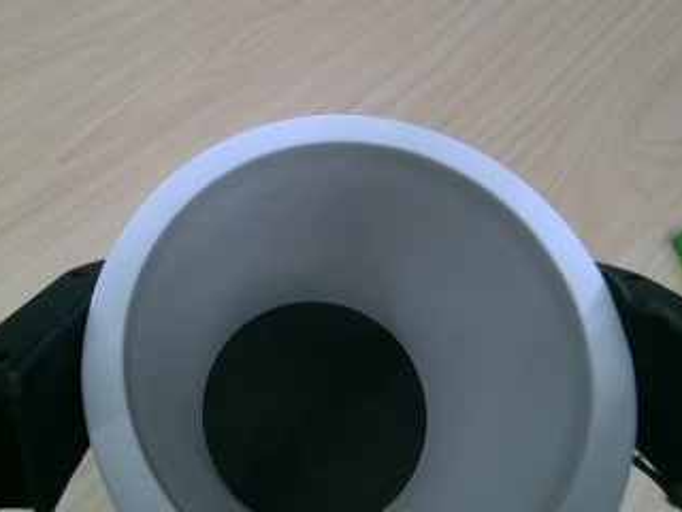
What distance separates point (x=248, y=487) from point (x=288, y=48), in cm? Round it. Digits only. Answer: 20
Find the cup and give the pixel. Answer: (x=352, y=321)
